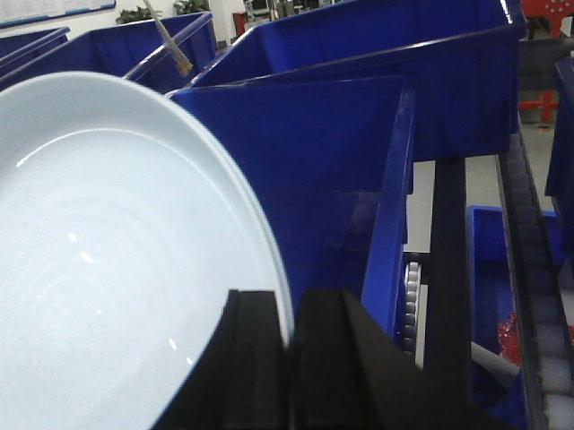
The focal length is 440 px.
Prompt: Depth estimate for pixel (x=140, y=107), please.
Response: From the lens, pixel (x=140, y=107) is about 0.153 m away.

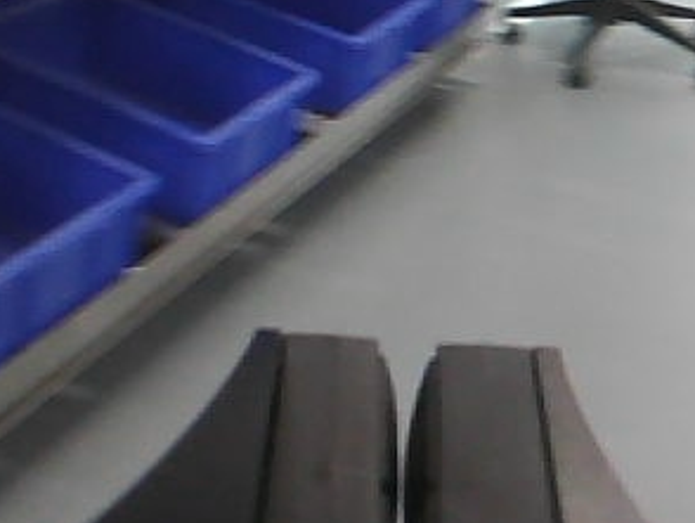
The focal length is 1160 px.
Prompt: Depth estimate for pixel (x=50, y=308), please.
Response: From the lens, pixel (x=50, y=308) is about 1.437 m away.

